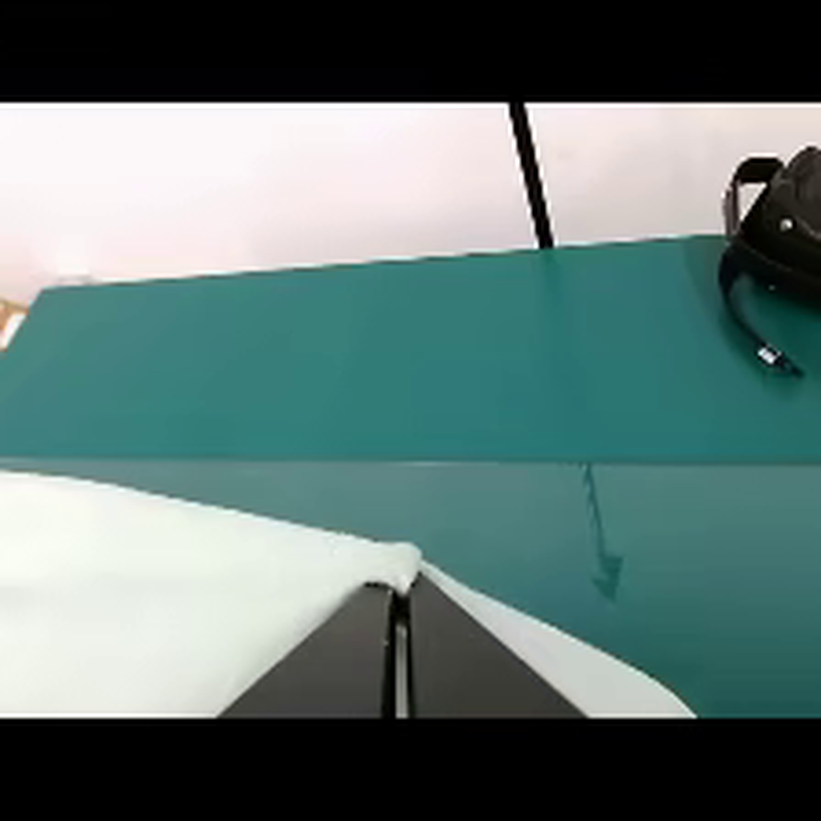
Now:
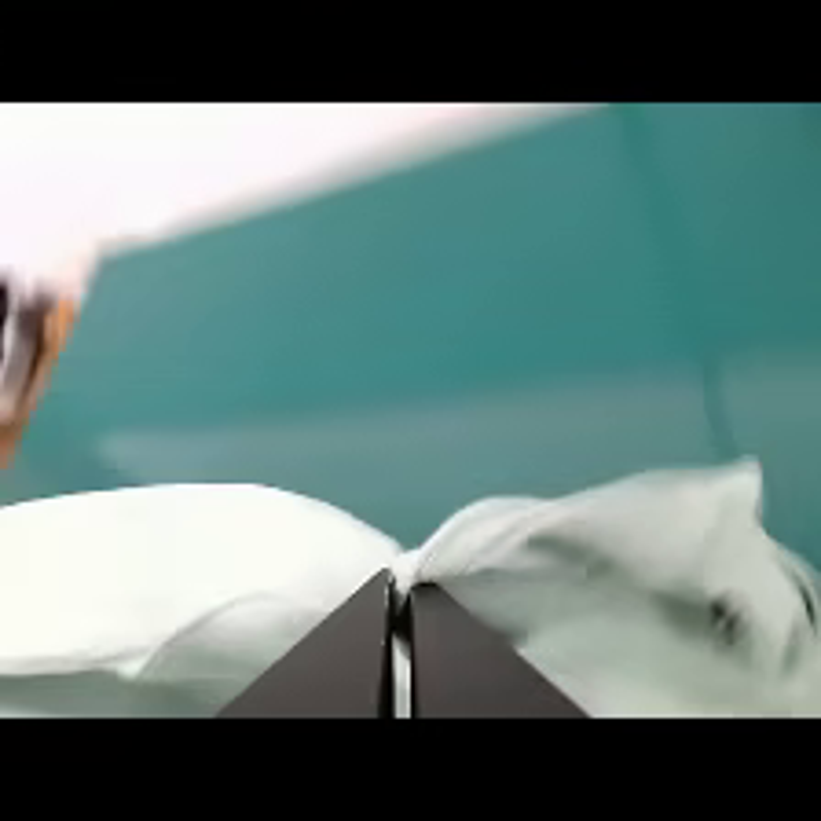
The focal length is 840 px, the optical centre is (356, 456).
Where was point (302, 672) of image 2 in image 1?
on the gripper
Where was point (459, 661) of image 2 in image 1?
on the gripper
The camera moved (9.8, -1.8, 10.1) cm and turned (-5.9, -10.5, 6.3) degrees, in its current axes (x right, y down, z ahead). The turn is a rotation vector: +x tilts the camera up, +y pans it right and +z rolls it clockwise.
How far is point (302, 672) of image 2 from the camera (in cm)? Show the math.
Match in image 1: it moves with the camera, so can't triangulate
Estimated depth ≈ 11.8 cm
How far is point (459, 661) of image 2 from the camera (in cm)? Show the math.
Match in image 1: it moves with the camera, so can't triangulate
Estimated depth ≈ 12.2 cm
